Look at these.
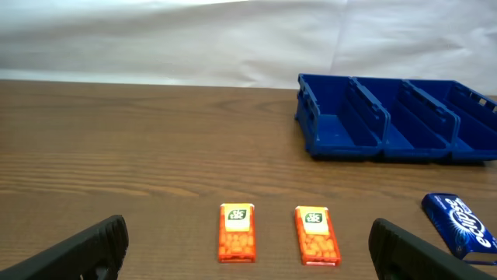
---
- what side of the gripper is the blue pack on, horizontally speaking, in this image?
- right
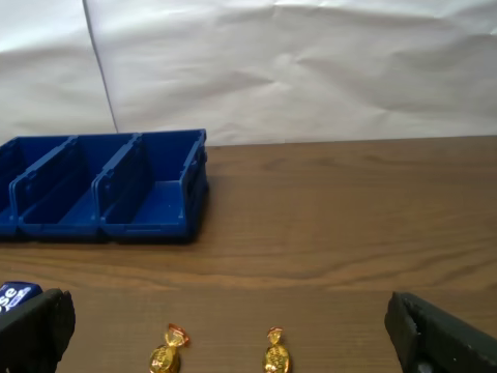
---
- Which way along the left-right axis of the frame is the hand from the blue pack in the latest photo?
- right
